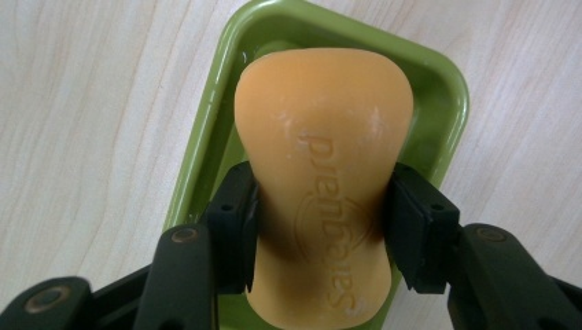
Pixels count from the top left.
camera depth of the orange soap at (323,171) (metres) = 0.074
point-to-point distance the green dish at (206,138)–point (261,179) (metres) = 0.035
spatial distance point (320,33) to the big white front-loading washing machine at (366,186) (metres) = Not visible
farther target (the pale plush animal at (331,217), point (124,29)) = No pale plush animal visible
